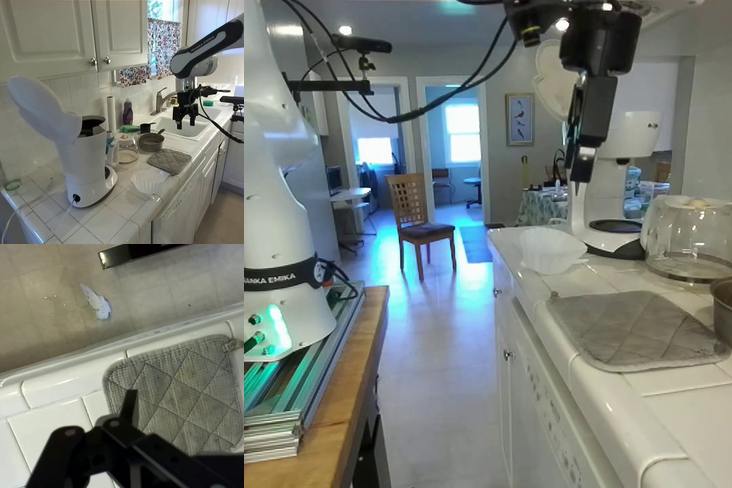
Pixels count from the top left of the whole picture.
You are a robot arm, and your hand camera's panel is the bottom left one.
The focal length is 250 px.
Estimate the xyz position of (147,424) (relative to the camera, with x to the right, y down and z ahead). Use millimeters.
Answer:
(39, 90, 380)

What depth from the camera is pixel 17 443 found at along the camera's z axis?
15.77 inches

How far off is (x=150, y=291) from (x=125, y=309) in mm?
150

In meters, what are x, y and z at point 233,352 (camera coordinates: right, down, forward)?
(0.165, -0.020, 0.351)

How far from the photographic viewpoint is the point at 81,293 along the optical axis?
1.259 m

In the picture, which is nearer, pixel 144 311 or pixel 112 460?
pixel 112 460

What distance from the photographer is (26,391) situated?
0.389 metres

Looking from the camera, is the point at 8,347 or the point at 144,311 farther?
the point at 8,347

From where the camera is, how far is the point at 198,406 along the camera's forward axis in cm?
36.9

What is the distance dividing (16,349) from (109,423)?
53.02 inches

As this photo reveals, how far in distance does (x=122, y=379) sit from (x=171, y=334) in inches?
4.14

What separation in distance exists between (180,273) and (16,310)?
82.6 cm

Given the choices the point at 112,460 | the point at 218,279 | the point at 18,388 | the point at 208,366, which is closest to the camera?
the point at 112,460

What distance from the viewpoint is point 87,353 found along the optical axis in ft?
1.535

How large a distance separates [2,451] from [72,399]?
0.132 meters

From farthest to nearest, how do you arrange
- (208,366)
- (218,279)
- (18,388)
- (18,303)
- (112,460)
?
(18,303) > (218,279) > (18,388) > (208,366) > (112,460)

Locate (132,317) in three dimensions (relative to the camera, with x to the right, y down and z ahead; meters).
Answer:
(0.055, -0.240, 1.242)

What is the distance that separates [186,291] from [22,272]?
2.606 feet

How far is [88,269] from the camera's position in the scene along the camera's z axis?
4.037 feet

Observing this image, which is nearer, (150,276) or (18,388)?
(18,388)

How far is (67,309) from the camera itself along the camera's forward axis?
4.204 ft

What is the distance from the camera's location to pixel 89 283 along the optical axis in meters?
1.241

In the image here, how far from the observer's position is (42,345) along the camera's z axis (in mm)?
1332
